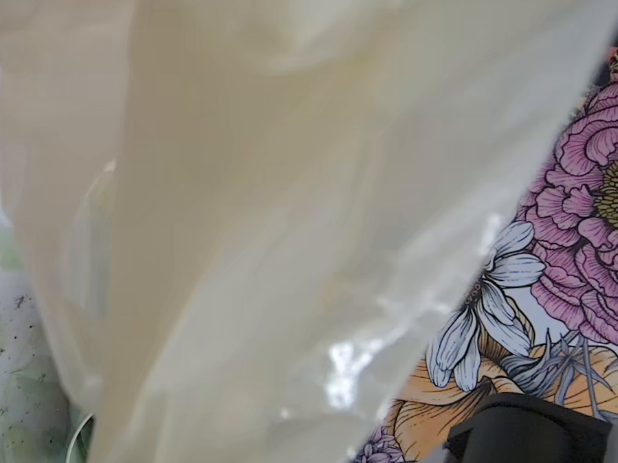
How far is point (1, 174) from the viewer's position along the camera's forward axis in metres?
0.180

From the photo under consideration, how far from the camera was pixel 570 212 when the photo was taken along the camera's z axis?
2.363ft

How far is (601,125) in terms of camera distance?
70.2cm

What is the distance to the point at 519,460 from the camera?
0.312m

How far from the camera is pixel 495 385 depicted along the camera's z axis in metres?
0.772

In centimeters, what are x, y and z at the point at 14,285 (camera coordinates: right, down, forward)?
(-14.5, 2.6, 20.2)

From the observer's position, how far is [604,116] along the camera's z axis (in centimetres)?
69.9

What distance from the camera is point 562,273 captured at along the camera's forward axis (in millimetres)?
731

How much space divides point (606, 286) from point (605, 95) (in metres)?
0.226

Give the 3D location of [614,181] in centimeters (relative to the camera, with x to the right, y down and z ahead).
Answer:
(36.3, -6.2, 70.2)

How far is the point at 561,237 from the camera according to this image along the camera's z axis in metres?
0.727

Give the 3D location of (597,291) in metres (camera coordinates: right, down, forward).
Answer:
(0.349, 0.069, 0.719)

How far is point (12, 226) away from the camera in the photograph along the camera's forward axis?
0.624ft
